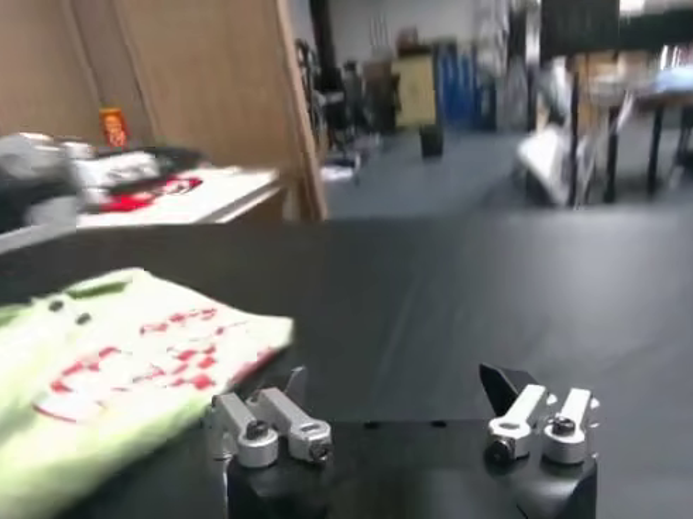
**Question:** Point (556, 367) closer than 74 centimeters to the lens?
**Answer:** yes

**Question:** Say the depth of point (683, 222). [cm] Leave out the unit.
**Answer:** 50.7

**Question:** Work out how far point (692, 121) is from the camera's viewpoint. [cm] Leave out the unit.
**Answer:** 324.5

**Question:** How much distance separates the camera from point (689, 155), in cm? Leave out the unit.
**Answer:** 326.7

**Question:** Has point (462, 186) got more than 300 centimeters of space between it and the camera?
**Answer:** yes

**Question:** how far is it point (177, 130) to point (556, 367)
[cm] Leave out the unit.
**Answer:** 159.5

